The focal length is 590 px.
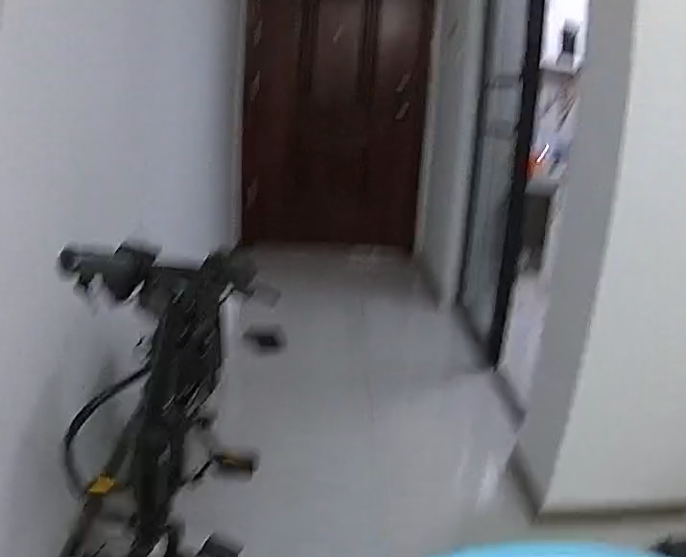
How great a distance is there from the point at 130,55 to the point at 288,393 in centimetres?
122.6

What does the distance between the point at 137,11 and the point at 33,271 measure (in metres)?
0.849

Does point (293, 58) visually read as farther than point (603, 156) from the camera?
Yes

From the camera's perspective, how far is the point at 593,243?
50.52 inches

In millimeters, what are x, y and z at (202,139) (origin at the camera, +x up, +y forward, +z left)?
(566, 2264, 550)

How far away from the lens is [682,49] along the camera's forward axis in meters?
1.083

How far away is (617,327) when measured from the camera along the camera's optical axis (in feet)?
4.259

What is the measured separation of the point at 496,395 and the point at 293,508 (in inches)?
39.47

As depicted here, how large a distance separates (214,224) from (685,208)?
1968 millimetres

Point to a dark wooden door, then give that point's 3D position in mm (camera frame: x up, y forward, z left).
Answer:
(338,91), at (1144, 3470, 33)

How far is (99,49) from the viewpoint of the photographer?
50.74 inches

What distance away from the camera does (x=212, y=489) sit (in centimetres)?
146.7

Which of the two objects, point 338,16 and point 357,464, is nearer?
point 357,464

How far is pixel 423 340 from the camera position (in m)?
2.568

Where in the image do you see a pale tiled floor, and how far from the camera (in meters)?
[362,398], 2.014 meters

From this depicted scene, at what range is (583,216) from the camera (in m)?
1.333

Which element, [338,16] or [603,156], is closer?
[603,156]

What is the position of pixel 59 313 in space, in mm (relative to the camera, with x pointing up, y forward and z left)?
(-55, 1200, 624)

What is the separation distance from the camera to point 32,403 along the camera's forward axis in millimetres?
1063
